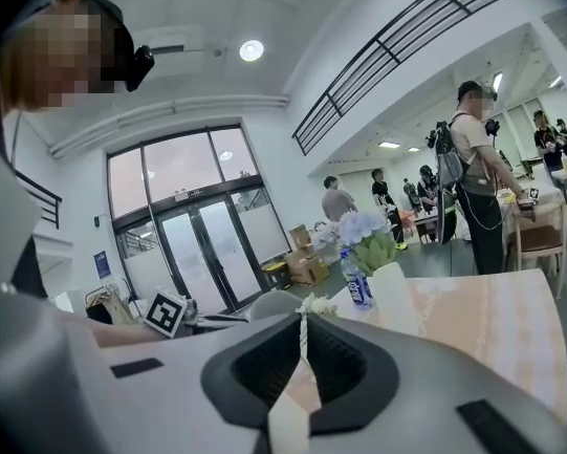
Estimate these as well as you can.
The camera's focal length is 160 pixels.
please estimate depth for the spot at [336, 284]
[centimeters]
247.4 cm.
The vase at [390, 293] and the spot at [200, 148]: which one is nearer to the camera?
The vase at [390, 293].
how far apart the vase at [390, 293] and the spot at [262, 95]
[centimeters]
514.9 cm.
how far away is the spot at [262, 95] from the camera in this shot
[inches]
145.4 in.
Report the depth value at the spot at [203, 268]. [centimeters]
307.9 cm.
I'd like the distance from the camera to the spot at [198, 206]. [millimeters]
3321 mm.
